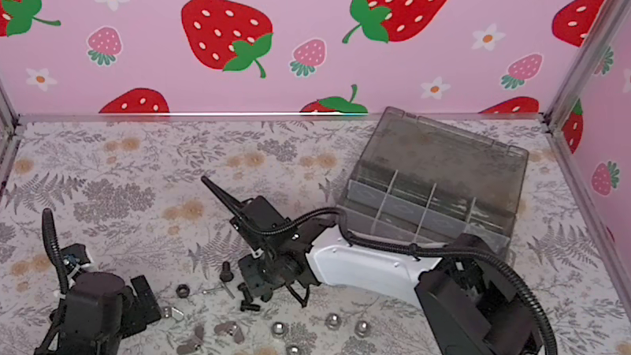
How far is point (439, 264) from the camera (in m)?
0.58
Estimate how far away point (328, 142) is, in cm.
120.0
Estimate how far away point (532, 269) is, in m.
1.01
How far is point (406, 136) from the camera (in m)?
1.21
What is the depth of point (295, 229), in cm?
77.5
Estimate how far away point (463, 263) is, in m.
0.60
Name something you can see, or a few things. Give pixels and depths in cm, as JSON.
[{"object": "silver wing nut", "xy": [191, 344], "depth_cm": 90.6}]
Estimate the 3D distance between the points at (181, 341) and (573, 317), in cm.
64.3
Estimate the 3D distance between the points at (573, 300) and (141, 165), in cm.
82.0
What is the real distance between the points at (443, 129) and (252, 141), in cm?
40.8
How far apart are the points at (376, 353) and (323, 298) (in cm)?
12.1
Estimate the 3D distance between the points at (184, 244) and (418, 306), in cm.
55.6
